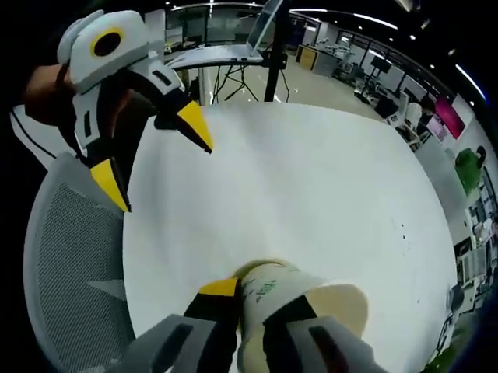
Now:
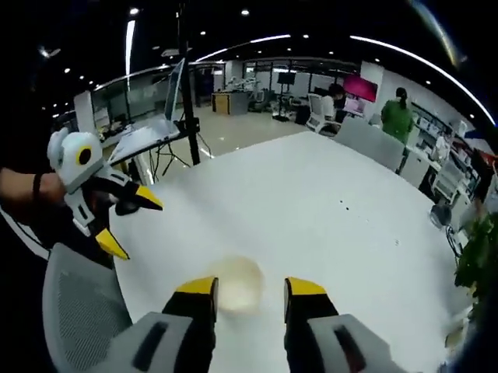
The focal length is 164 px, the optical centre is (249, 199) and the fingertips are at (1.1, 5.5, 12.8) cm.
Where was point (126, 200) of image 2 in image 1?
[164, 118]
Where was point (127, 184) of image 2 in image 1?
[171, 93]
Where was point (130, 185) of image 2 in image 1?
[175, 96]
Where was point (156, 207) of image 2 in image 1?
[200, 142]
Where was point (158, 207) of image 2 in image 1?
[202, 144]
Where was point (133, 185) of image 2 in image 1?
[180, 98]
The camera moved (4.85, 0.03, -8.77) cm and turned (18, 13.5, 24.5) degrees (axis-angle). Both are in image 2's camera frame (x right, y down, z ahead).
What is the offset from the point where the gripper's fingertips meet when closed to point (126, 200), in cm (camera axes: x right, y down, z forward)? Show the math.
Match in image 1: (164, 118)
Lens distortion: too large to triangulate
Depth by eye ≈ 20.6 cm
Right of the camera ≈ -19.5 cm
Down from the camera ≈ 0.1 cm
From the fingertips = (right, down, depth) - fingertips = (-19.5, 0.1, 20.6) - (1.1, 5.5, 12.8) = (-20.6, -5.4, 7.8) cm
Between the fingers? no
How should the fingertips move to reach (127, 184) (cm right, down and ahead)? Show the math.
Match in image 1: (171, 93)
Lens distortion: too large to triangulate
Depth by eye ≈ 20.0 cm
Right of the camera ≈ -18.8 cm
Down from the camera ≈ -2.4 cm
From the fingertips = (right, down, depth) - fingertips = (-18.8, -2.4, 20.0) - (1.1, 5.5, 12.8) = (-19.9, -7.9, 7.2) cm
Between the fingers? no
